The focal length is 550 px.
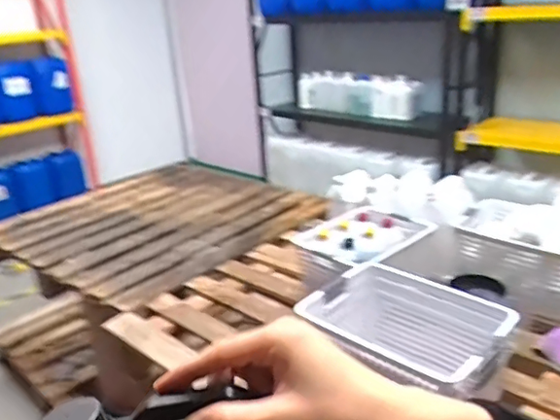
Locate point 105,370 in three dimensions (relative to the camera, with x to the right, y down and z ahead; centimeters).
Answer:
(-65.2, 60.2, 205.5)

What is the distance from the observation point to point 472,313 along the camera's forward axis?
109.7 centimetres

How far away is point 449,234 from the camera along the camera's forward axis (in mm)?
1495

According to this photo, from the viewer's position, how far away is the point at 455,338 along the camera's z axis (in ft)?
3.728

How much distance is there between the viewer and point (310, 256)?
1490 millimetres

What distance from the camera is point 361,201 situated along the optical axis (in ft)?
6.105

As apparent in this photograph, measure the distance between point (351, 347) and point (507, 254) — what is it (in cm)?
64.9

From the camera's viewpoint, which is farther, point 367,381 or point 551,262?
point 551,262

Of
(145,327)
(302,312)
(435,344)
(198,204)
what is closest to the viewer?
(302,312)

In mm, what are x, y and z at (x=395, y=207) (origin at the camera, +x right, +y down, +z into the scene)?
(373, -8, 1781)

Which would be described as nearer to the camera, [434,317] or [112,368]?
[434,317]

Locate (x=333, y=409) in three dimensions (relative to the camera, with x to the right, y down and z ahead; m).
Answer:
(0.030, 0.112, 0.307)

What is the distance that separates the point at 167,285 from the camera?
167.2cm

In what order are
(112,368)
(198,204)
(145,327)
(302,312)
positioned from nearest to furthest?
(302,312), (145,327), (112,368), (198,204)

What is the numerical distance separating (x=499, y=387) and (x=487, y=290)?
215 mm

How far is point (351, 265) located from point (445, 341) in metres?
0.321

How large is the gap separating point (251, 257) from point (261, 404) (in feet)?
5.263

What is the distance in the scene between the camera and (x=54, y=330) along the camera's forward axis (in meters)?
2.475

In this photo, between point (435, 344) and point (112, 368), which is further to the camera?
point (112, 368)

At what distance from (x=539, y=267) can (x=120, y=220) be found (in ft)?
4.938

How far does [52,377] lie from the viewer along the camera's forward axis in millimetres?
2227

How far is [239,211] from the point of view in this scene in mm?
2476

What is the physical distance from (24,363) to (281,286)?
136.6 centimetres
